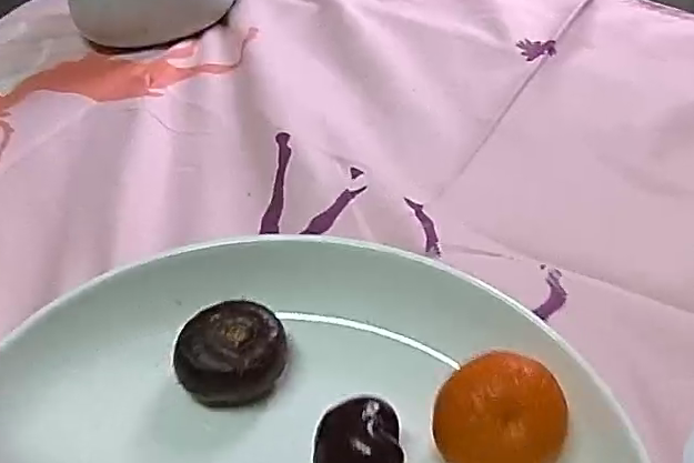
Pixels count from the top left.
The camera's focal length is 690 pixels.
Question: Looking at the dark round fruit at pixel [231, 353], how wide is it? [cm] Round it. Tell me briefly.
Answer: About 4 centimeters across.

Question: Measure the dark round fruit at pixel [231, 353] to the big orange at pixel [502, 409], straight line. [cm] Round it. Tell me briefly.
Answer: ~10 centimeters

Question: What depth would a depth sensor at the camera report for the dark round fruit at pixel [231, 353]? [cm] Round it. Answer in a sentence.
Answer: Its depth is about 25 centimeters.

